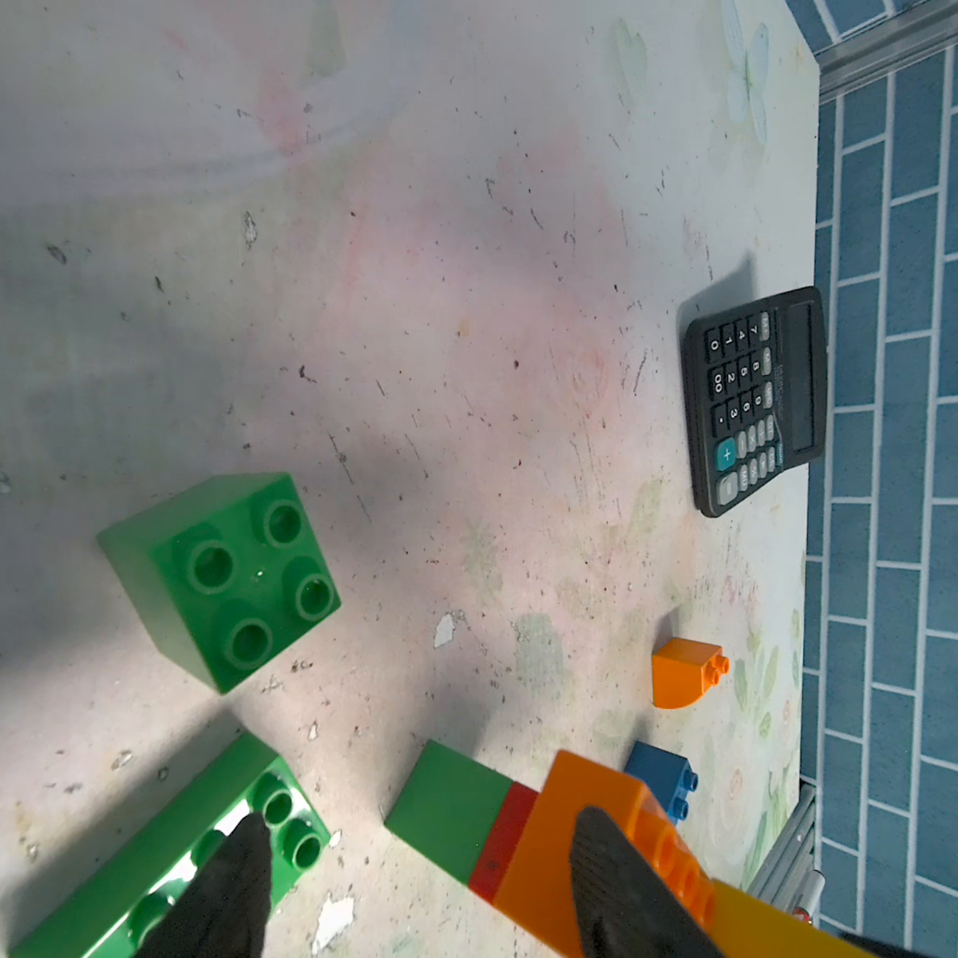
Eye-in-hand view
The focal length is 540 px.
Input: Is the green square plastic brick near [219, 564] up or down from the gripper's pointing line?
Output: up
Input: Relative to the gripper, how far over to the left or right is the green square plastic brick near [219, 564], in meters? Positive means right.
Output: -0.04
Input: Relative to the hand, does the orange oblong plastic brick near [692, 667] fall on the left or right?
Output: right
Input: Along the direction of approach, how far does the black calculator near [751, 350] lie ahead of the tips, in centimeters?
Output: 30
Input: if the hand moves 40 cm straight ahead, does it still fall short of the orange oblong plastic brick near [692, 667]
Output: No
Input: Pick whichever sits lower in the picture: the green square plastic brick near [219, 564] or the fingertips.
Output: The fingertips
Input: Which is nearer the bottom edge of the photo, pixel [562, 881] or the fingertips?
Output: Pixel [562, 881]
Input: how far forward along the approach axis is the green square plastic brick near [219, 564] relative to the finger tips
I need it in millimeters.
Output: 25
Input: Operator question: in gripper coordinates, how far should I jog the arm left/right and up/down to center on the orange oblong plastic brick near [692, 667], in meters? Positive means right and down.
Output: (0.15, 0.12)
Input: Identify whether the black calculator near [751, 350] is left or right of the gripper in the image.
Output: right
